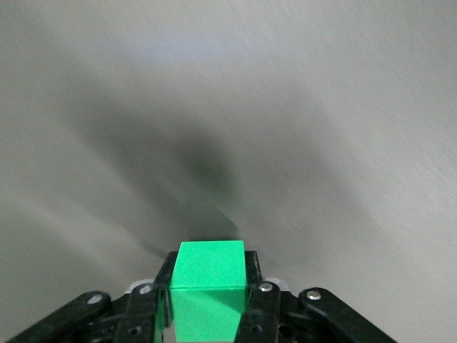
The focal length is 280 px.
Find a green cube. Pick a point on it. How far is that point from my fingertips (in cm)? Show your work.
Where the fingertips would meet: pixel (213, 279), depth ~ 16.4 cm
Green cube: pixel (208, 285), depth ~ 12.3 cm
Forward = object depth - fingertip depth = 12.3 - 16.4 = -4.1 cm
Right of the fingertips ~ 0.1 cm
Down from the fingertips ~ -1.3 cm
Straight-line distance = sqrt(forward**2 + right**2 + down**2) = sqrt((-4.1)**2 + 0.1**2 + (-1.3)**2) = 4.3 cm
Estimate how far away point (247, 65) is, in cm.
12.6
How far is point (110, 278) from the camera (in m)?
0.177
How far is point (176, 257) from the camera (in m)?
0.154
